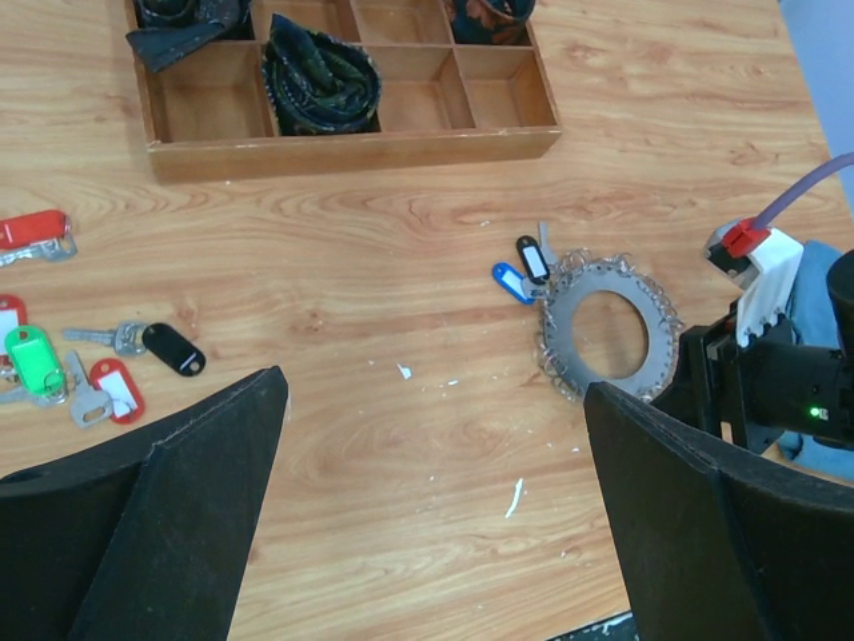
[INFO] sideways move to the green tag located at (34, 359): 26.7 centimeters to the left.
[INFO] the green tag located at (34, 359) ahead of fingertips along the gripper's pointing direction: 11.3 centimeters.
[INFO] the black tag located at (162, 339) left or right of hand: Left.
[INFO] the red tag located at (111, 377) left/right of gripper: Left.
